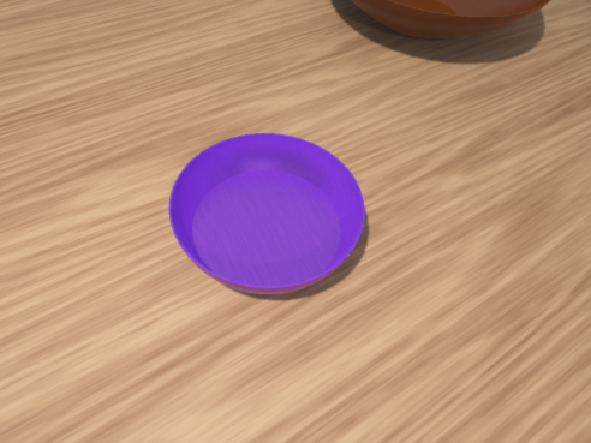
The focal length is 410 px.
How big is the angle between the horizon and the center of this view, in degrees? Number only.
54
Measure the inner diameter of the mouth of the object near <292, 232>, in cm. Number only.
13
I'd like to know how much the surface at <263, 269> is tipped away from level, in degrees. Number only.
0
